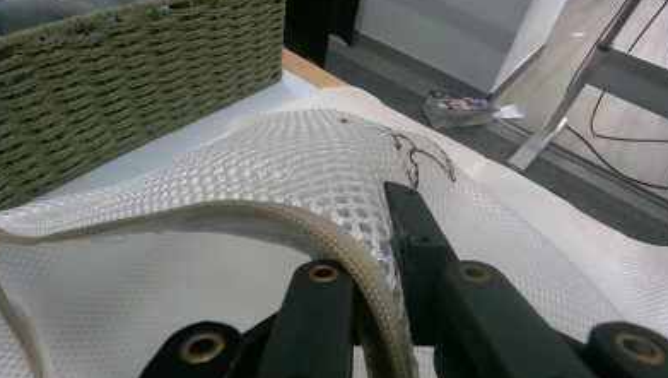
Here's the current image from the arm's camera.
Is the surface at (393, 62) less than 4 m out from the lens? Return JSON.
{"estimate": true}
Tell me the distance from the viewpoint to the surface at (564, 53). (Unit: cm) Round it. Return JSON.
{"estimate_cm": 200}
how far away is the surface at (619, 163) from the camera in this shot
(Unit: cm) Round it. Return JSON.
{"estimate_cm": 141}
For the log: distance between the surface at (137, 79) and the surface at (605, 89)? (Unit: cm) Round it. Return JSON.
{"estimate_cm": 150}
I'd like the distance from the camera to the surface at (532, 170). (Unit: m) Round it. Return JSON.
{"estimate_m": 1.36}
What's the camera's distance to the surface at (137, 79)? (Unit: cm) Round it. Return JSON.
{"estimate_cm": 31}
